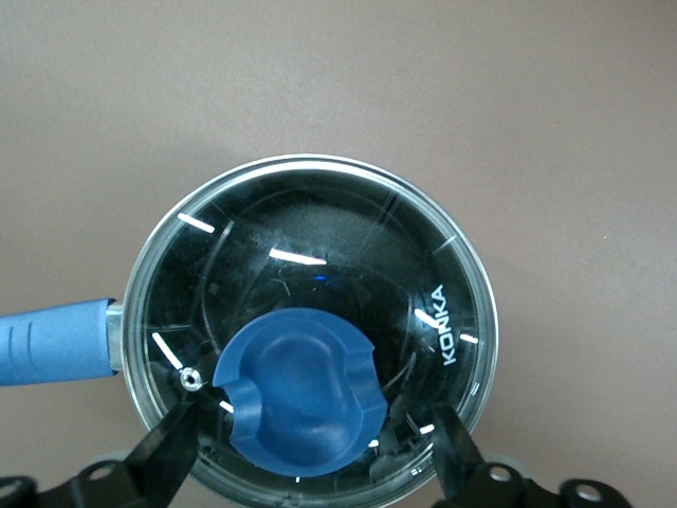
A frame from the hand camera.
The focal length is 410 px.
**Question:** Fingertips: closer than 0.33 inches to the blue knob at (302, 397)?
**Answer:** no

